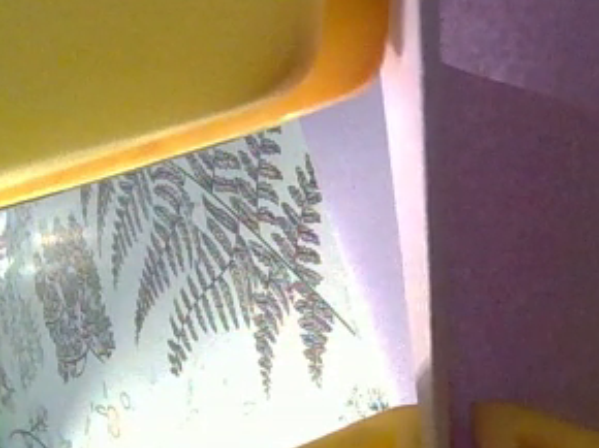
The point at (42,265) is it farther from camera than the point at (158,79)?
yes
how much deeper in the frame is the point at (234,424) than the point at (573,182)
8.8 centimetres, approximately.
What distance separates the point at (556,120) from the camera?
8.9 centimetres from the camera.
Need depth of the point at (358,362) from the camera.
Maybe 13.4 centimetres.
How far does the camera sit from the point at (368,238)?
About 12.5 centimetres from the camera.
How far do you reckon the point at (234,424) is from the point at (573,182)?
Around 10.8 centimetres, point to point.
